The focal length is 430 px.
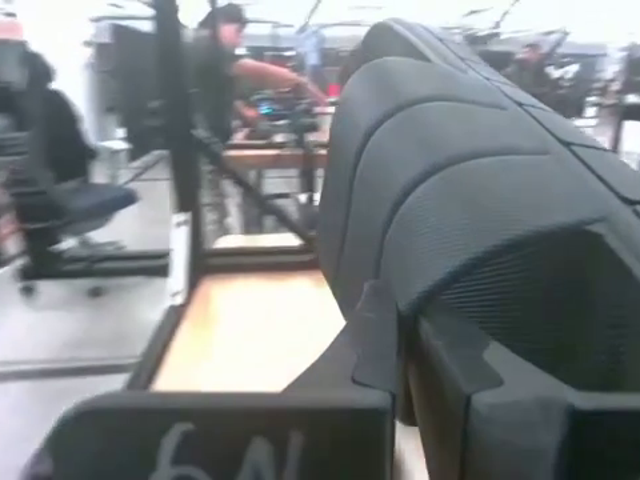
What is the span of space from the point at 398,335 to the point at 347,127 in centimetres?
8.9

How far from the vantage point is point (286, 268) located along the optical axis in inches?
29.20

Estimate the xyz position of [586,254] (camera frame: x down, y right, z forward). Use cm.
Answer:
(0.3, 6.0, 9.3)

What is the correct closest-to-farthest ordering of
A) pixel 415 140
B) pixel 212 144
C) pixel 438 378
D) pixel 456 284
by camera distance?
pixel 438 378, pixel 456 284, pixel 415 140, pixel 212 144

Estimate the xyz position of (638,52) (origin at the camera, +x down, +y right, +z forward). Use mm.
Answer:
(-1386, 2352, 2998)

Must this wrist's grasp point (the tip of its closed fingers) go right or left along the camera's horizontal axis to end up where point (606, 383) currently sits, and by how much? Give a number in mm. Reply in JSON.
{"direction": "right", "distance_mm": 48}

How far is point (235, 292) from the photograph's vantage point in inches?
26.74

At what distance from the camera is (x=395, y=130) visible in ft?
0.41

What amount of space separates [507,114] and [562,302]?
57 millimetres

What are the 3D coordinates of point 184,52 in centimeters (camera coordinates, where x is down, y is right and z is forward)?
(-27.3, -19.6, 63.6)

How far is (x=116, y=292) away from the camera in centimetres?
70.6

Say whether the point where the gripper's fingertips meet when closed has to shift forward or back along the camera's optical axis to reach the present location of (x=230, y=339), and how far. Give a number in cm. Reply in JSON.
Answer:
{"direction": "forward", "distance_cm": 44.8}

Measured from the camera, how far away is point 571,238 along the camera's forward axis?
9.2 centimetres

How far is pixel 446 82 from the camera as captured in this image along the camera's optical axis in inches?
5.30

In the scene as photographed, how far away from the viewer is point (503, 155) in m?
0.11

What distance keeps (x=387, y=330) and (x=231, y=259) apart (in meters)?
0.70

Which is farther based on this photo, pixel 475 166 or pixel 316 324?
pixel 316 324

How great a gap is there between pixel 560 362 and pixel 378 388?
65mm

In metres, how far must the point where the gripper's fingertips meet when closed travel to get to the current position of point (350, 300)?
0.02

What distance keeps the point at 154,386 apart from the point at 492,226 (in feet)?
1.53

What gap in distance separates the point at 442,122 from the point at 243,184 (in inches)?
23.83

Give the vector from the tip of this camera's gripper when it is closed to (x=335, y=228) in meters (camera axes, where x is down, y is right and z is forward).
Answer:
(-0.021, -0.012, 0.039)

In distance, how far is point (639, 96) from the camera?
3.06 m

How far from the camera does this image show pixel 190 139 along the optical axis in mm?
675

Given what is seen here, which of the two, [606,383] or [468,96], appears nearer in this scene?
[606,383]

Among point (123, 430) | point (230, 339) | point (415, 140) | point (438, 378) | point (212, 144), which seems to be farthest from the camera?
point (212, 144)
